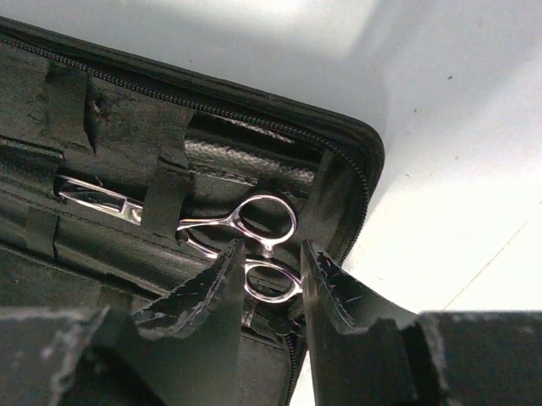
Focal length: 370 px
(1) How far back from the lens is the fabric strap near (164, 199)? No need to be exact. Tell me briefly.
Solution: It's about 16 cm away.
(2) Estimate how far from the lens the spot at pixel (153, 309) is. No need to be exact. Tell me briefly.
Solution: I'd say 8 cm.
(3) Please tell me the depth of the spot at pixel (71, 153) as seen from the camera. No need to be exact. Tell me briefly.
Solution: Its depth is about 17 cm.
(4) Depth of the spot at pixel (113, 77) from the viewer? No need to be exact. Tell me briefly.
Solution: Around 14 cm.
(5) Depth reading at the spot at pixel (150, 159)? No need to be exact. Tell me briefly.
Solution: Around 15 cm.
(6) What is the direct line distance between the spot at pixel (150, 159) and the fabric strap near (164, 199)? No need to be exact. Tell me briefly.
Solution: Somewhere around 2 cm.
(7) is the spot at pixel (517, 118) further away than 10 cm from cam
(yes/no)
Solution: yes
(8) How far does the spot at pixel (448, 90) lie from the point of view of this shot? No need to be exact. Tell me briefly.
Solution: About 13 cm.
